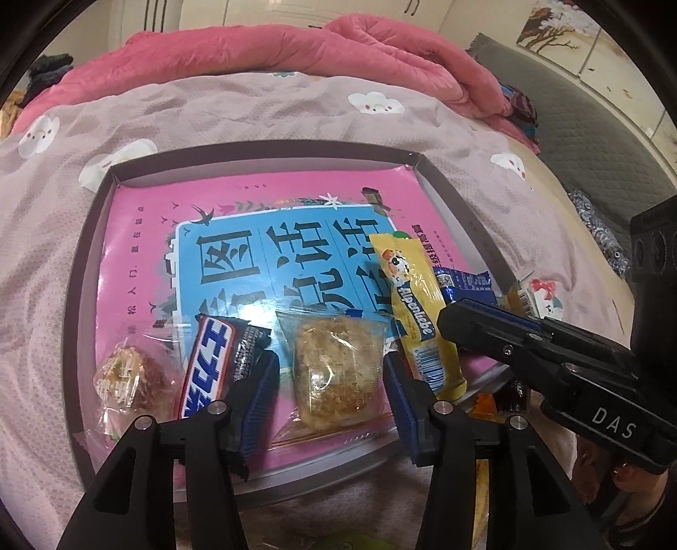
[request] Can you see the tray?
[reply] yes
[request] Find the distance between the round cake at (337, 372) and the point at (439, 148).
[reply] Just about 33.5 centimeters.
